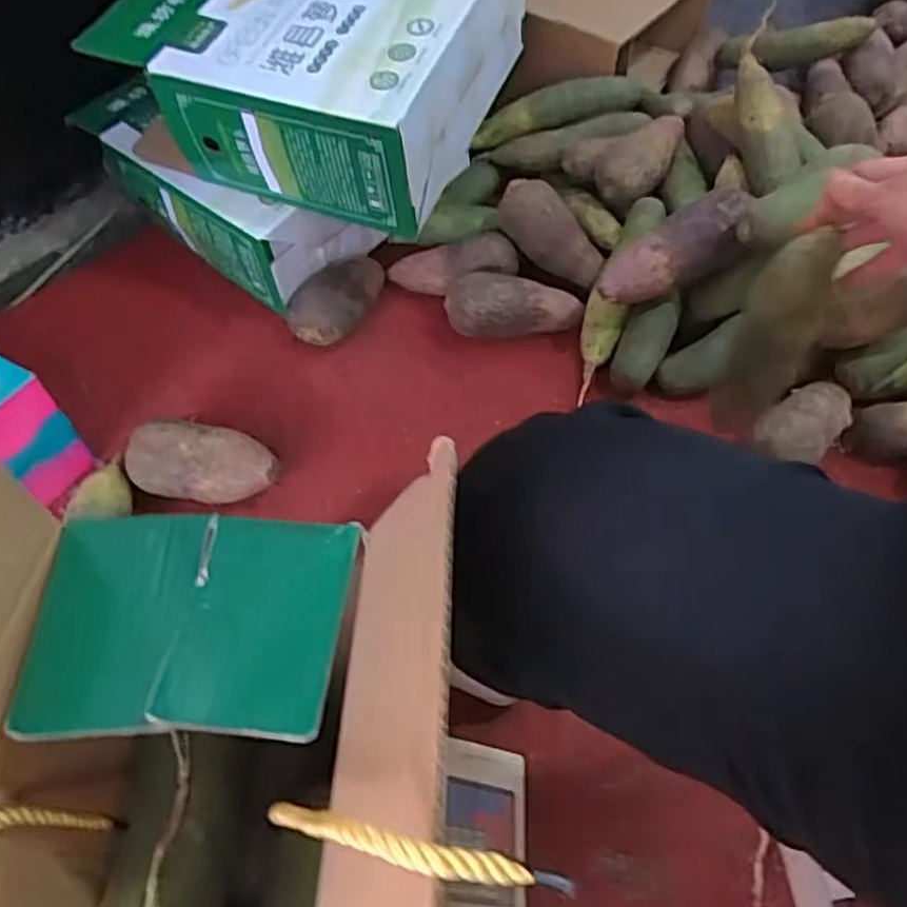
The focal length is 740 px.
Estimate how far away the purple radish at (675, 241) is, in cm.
80.2
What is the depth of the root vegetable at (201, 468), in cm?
72.9
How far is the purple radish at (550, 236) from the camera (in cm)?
89.0
